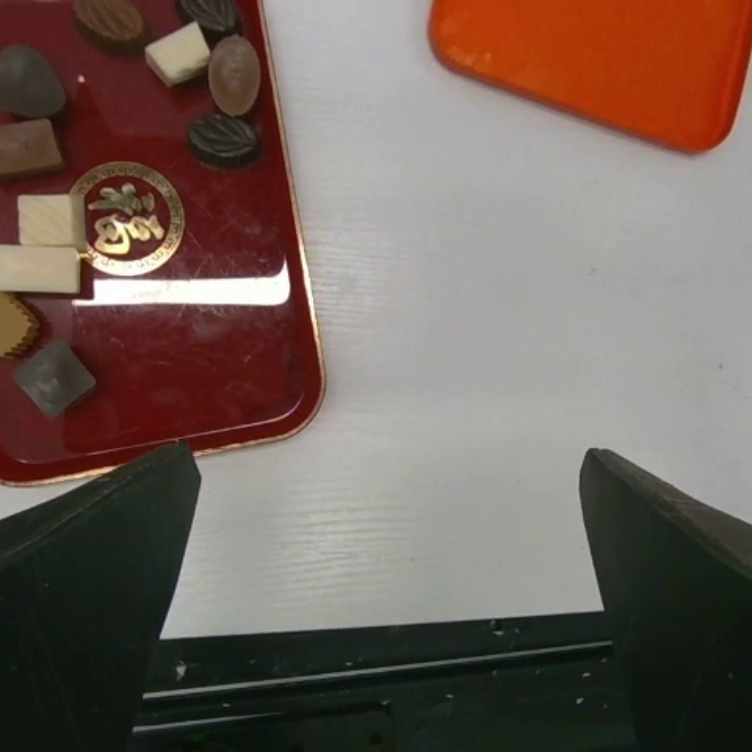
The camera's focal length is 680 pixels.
The red tray seen at column 193, row 336 won't move. To reach it, does the chocolate seen at column 224, row 140 go up or down in the image? Down.
Is the 6 centimetres finger gap too small to fit the chocolate seen at column 224, row 140? True or false? False.
